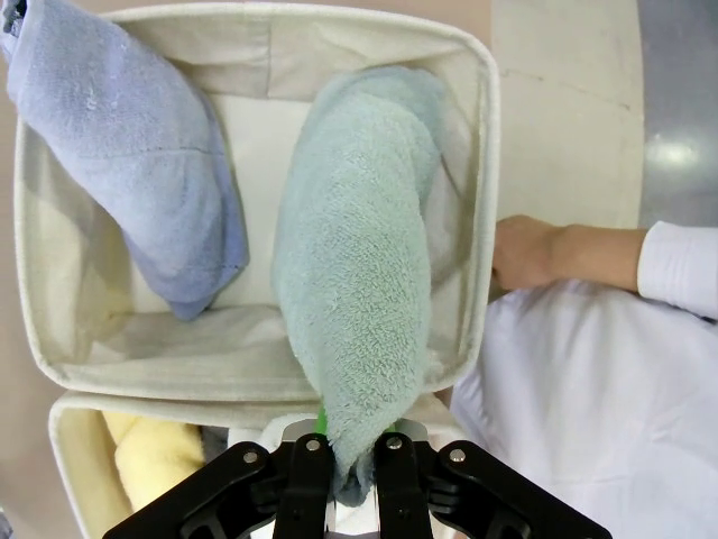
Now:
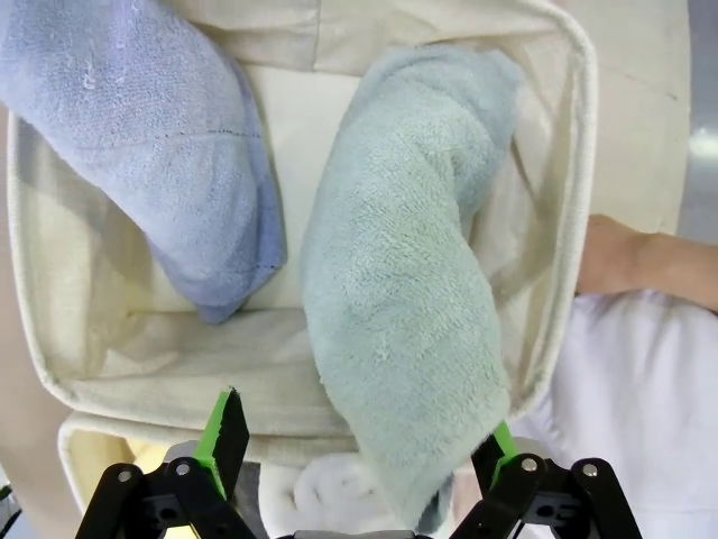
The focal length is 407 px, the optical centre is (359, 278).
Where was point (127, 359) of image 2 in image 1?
[110, 349]
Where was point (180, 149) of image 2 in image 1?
[158, 161]
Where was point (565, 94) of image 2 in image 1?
[477, 103]
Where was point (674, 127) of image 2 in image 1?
[628, 136]
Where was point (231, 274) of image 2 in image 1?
[200, 272]
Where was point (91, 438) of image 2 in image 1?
[76, 421]
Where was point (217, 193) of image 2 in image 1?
[188, 199]
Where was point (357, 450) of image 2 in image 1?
[310, 411]
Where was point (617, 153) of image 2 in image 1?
[572, 165]
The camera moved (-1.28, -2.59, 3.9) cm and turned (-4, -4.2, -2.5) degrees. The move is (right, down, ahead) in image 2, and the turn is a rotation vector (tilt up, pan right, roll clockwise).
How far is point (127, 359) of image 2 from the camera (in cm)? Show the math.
Match in image 1: (110, 349)
Lens distortion: too large to triangulate
Depth ≈ 22.4 cm
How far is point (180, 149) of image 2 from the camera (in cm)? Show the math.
Match in image 1: (158, 161)
Lens distortion: too large to triangulate
Depth ≈ 16.6 cm
